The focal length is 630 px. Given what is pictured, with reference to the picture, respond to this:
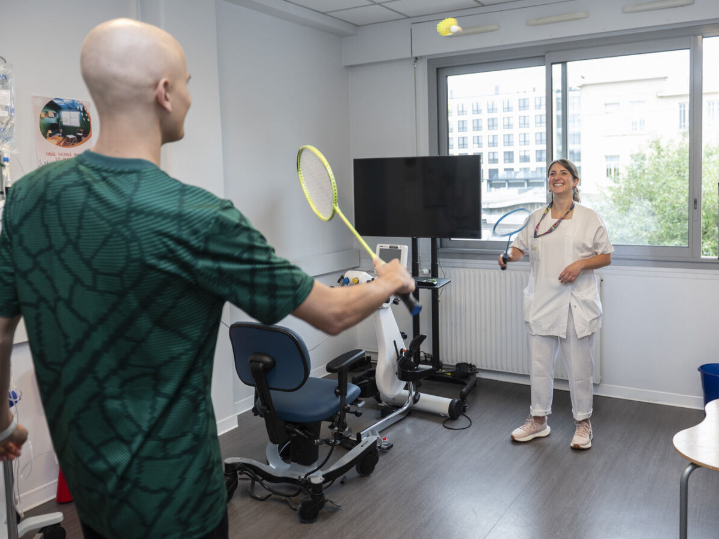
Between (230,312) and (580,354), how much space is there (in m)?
2.07

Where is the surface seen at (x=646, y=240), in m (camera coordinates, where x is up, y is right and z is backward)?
(0.19, 1.88, -4.12)

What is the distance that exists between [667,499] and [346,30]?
3.80 metres

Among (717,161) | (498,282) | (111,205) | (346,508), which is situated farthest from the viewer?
(498,282)

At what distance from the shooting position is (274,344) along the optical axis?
270 cm

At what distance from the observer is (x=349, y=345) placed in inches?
207

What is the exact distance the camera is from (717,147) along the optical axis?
3835 mm

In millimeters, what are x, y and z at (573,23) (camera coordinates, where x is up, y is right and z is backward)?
(1595, 1385, -4087)

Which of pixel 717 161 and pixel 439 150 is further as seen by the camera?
pixel 439 150

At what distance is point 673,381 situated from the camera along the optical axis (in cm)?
401

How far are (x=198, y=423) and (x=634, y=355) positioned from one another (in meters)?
3.68

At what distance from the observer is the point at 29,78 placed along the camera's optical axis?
2870mm

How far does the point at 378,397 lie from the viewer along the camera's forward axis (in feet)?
13.1

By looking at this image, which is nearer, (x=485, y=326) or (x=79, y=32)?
(x=79, y=32)

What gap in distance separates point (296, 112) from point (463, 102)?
1.27 metres

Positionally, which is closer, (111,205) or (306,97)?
(111,205)

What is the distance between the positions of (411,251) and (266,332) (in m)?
1.95

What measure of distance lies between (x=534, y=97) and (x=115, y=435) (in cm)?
412

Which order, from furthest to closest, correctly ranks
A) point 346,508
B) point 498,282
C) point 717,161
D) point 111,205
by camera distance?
point 498,282 > point 717,161 > point 346,508 > point 111,205

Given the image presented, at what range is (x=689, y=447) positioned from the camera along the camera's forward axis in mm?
2129

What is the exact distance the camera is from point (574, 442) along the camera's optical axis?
341 centimetres

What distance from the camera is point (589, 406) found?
3.49m

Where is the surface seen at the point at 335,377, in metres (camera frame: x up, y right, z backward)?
(-0.85, -0.18, -4.95)
